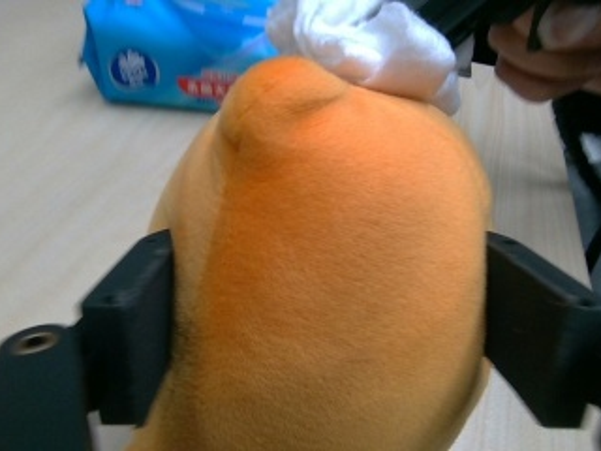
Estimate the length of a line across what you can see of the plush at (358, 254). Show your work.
Real span ≈ 6.1 cm
Edges: (176, 253), (484, 256)
Apparent span = sqrt((484 - 176)^2 + (256 - 253)^2) = 308 px
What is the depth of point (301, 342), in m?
0.068
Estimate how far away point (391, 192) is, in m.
0.071
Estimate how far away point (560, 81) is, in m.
0.183
